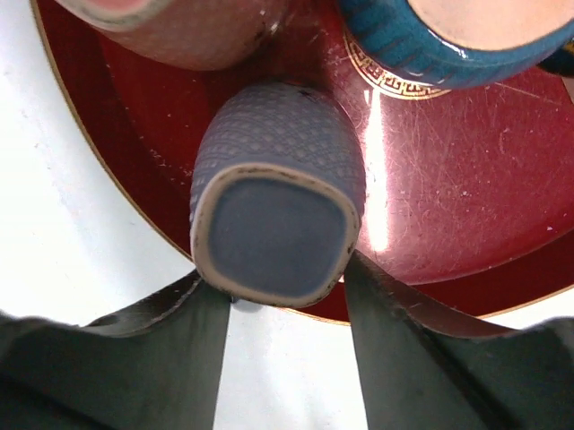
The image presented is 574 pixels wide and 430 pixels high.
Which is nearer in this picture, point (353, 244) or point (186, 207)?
point (353, 244)

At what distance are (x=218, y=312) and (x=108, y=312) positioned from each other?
13.7 cm

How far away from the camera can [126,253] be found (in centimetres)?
20.0

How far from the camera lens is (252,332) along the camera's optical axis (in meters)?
0.224

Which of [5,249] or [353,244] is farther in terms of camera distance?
[5,249]

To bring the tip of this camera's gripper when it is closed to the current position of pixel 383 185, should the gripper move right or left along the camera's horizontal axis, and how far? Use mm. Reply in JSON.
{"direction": "right", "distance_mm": 48}

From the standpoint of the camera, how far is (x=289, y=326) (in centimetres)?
22.2

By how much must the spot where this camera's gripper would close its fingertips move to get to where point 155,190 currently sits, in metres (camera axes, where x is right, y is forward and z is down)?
(-0.064, 0.018, -0.030)

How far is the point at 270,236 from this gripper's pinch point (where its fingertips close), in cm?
6.0

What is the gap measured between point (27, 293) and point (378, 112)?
229 millimetres

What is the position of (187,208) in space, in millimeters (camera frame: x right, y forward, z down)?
(-52, 176, -5)

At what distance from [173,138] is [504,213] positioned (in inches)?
6.79

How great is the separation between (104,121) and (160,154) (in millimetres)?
28

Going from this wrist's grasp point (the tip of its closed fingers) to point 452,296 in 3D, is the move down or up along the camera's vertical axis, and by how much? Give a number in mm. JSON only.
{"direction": "down", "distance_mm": 26}

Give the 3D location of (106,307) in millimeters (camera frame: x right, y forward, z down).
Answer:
(-115, 217, 56)

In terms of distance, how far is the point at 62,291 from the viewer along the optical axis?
21.2 centimetres

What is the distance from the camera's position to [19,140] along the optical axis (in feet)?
0.565

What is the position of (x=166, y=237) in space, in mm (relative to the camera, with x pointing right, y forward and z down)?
(-59, 165, 10)

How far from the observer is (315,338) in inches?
8.88

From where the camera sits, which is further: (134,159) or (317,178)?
(134,159)

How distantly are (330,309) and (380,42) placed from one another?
0.436ft

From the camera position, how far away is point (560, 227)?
18.4cm

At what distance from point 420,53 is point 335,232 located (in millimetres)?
58

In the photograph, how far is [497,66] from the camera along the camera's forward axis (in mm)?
100

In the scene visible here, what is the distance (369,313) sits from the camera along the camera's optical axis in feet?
0.343

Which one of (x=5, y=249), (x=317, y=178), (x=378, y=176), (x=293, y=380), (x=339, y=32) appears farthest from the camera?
(x=293, y=380)

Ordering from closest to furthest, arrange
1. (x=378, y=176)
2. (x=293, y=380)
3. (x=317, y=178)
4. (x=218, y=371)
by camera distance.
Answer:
(x=317, y=178) < (x=218, y=371) < (x=378, y=176) < (x=293, y=380)
